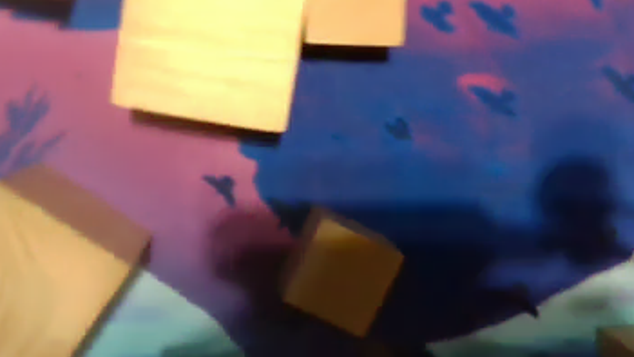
Let me know the depth of pixel <629, 4>. A rough figure will do.
It's 29 cm away.
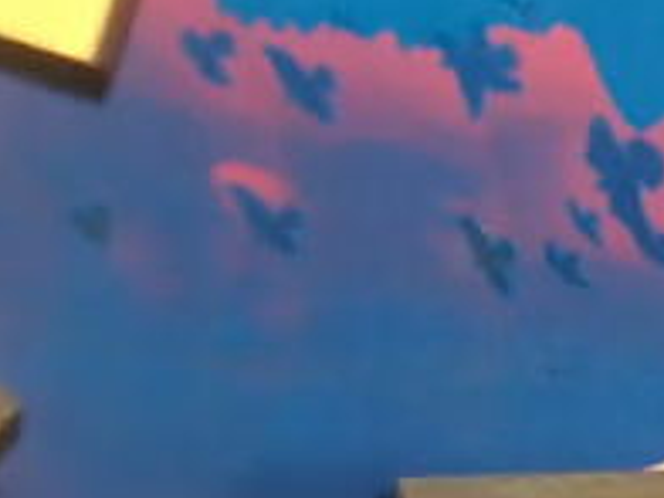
Let me know the depth of pixel <421, 408>. A rough figure will do.
It's 30 cm away.
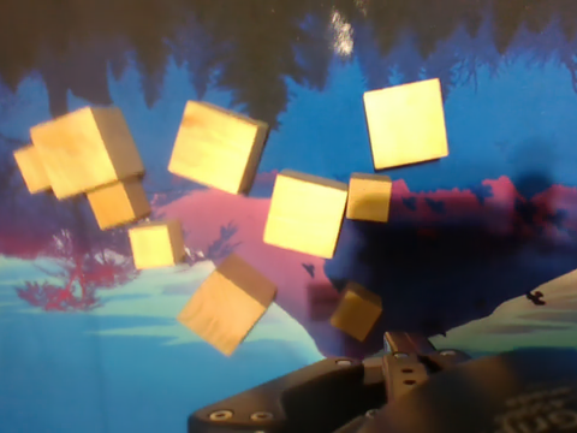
Let me know the depth of pixel <272, 207>. A rough figure will do.
It's 38 cm away.
